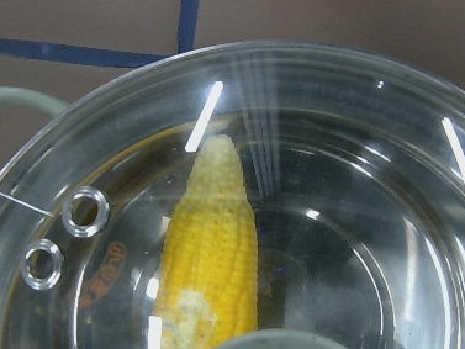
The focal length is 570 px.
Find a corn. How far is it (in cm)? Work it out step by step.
Pixel: (206, 297)
Endpoints: (159, 272), (255, 272)
Span in the image = 255 - 159 = 96 px
Real span ≈ 4.2 cm
Distance from the camera = focal length · real span / span in the image = 570 · 4.2 / 96 = 24.9 cm
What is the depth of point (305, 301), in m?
0.295
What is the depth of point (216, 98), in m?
0.214
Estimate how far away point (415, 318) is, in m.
0.278
